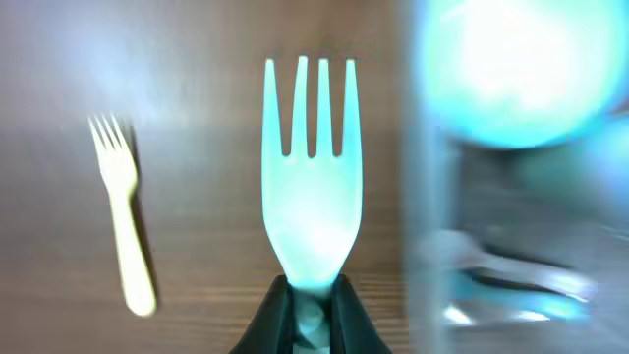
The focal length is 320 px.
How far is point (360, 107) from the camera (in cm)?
24.3
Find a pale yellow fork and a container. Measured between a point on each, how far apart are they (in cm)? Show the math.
Pale yellow fork: pixel (124, 212), depth ≈ 24.9 cm
Container: pixel (424, 245), depth ≈ 26.3 cm
Gap in the image plane ≈ 24.2 cm
Depth gap = 26.3 − 24.9 = 1.4 cm
Distance = √(gap in the image plane² + depth gap²) = √(24.2² + 1.4²) = 24.2 cm
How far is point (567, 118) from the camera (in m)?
0.247
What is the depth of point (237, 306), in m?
0.269
